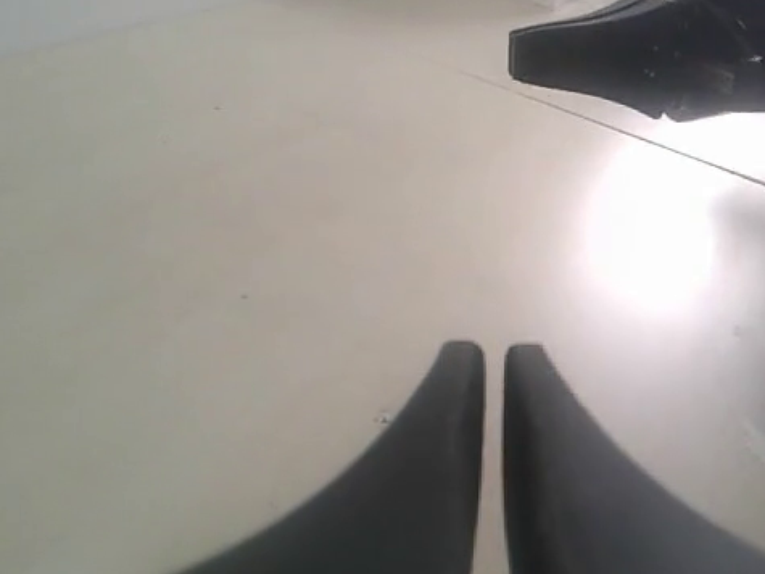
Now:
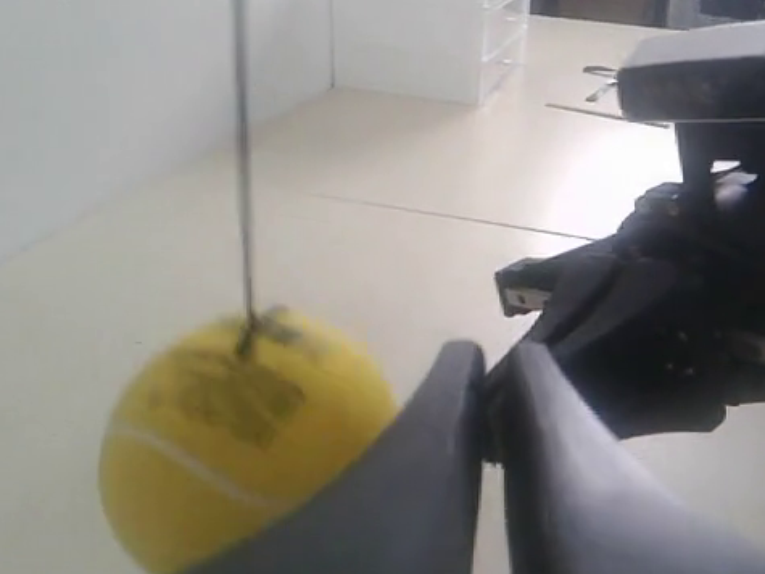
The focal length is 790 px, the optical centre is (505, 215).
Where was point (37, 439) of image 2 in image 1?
[136, 151]
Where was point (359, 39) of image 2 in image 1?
out of view
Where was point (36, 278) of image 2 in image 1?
[150, 51]
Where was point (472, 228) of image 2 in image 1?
[513, 96]
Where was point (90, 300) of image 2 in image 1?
[190, 75]
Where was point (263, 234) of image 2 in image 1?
[336, 62]
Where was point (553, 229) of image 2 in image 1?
[583, 113]
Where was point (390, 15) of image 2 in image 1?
out of view
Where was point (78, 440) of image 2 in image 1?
[165, 159]
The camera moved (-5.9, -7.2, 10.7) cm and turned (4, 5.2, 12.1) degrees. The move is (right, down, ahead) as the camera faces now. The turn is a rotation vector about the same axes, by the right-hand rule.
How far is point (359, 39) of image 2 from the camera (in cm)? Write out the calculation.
Same point in image 1: out of view, so can't triangulate
Depth ≈ 116.0 cm
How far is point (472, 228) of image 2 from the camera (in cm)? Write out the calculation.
Same point in image 1: (513, 96)
Lens distortion: small
Without the rotation = (513, 96) rotated by (-4, -5.2, -12.1) degrees = (423, 160)
Disparity in y = 160 − 228 = -68 px
Pixels from centre = 160 − 215 = -55 px
Depth = (focal length × move down − pixels from centre × move ahead) ÷ disparity = (790 × (-7.2) − (-55) × 10.7) ÷ (-68) = (-5688 − (-588.5)) ÷ (-68) = -5099.5 ÷ (-68) = 75.0 cm
